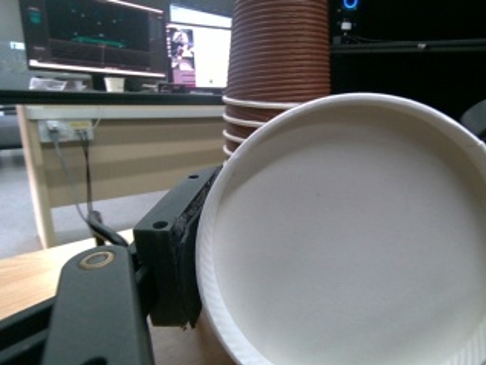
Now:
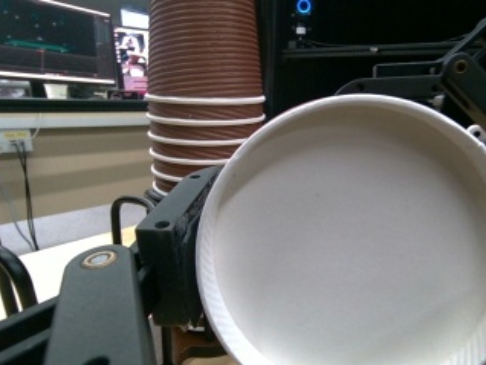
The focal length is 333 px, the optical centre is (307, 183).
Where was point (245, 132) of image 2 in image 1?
hidden
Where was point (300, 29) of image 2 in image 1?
[345, 25]
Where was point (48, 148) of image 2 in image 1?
[106, 137]
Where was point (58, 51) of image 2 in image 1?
[117, 46]
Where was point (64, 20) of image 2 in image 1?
[123, 17]
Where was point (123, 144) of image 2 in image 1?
[171, 135]
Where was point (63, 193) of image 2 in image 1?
[117, 179]
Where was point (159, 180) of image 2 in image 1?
hidden
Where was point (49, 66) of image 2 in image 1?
[109, 60]
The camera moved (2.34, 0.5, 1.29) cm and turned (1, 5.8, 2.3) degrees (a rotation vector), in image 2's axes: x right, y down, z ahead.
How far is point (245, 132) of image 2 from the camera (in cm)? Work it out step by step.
Match in image 1: hidden, so can't triangulate
Depth by eye ≈ 23.8 cm
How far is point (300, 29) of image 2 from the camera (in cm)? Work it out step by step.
Match in image 1: (345, 25)
Lens distortion: small
Corrected for the turn = (345, 25) rotated by (-1, -5.8, -2.3) degrees = (305, 32)
Shift in x = 305 - 300 = 5 px, too small to triangulate
Depth by eye ≈ 140.6 cm
